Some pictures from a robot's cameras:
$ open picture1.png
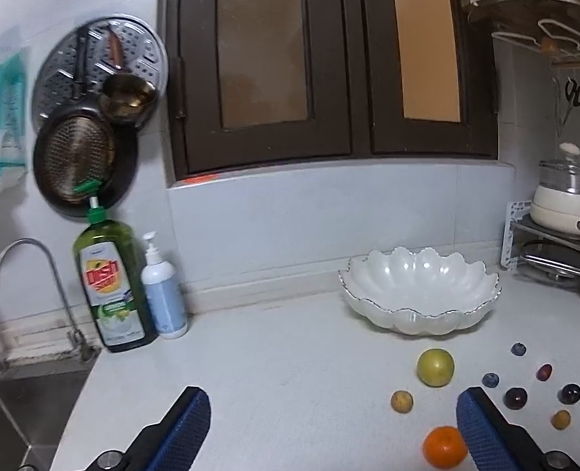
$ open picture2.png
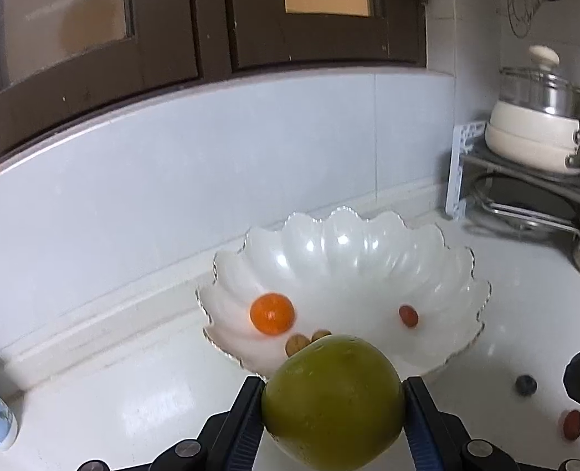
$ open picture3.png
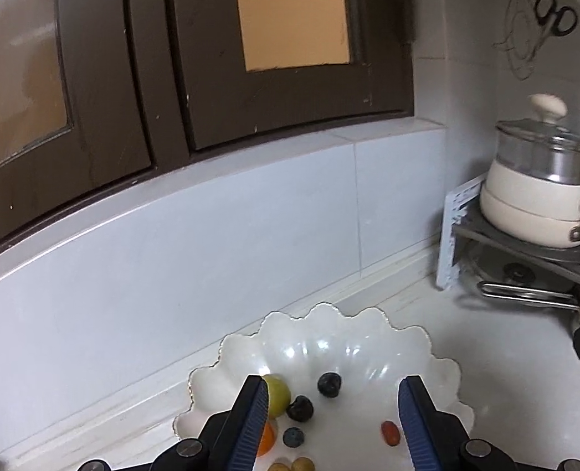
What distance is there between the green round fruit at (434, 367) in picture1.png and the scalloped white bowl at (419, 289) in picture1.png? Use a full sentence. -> The 3D distance between the green round fruit at (434, 367) in picture1.png and the scalloped white bowl at (419, 289) in picture1.png comes to 0.284 m.
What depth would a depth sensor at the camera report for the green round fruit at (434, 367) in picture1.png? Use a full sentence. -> The camera sees the green round fruit at (434, 367) in picture1.png at a depth of 0.363 m.
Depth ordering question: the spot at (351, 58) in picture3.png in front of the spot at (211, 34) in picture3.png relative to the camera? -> No.
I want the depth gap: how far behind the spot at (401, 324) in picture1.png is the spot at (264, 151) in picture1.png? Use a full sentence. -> Compared with the spot at (401, 324) in picture1.png, the spot at (264, 151) in picture1.png is farther from the lens by 0.224 m.
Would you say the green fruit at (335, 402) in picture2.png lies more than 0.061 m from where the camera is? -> Yes.
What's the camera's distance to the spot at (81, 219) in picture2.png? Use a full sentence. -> The depth of the spot at (81, 219) in picture2.png is 0.324 m.
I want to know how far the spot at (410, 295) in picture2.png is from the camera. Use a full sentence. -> The distance from the camera to the spot at (410, 295) in picture2.png is 0.370 m.
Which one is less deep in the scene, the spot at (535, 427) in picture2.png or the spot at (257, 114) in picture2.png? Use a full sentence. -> In the comparison between the spot at (535, 427) in picture2.png and the spot at (257, 114) in picture2.png, the closer to the camera is the spot at (535, 427) in picture2.png.
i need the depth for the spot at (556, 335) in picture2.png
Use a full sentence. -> The spot at (556, 335) in picture2.png appears at a camera distance of 0.287 m.
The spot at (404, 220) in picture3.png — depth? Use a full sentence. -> The distance between the lens and the spot at (404, 220) in picture3.png is 0.492 m.
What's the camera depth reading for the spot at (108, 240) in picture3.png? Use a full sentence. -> In camera coordinates, the spot at (108, 240) in picture3.png has a depth of 0.291 m.
